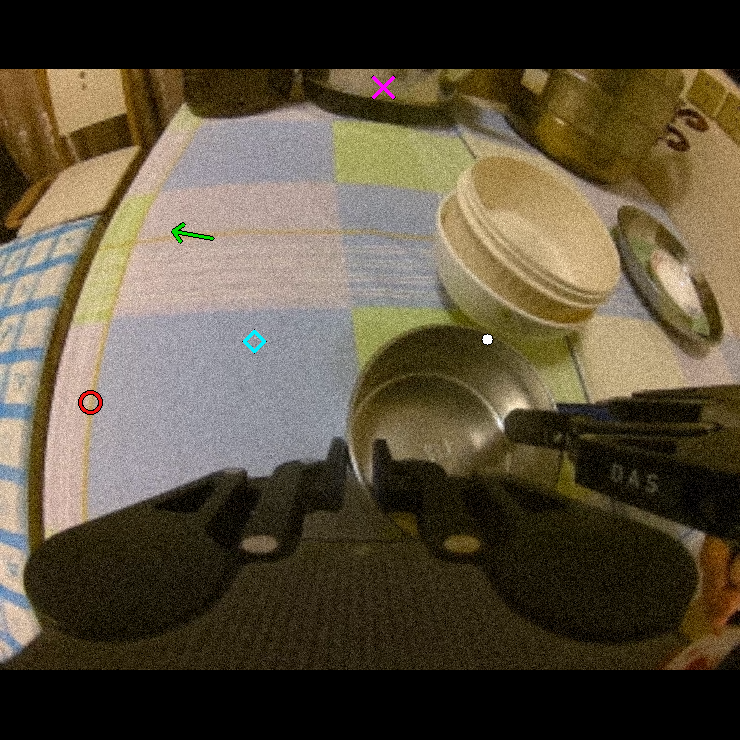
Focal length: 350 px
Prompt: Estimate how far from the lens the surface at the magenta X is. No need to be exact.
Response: 32 cm

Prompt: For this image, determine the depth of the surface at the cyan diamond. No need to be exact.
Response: 21 cm

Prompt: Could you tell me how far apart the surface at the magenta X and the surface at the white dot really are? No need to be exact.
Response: 36 cm

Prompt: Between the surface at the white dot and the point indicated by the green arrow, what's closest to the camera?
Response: the surface at the white dot

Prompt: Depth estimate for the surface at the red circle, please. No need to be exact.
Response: 17 cm

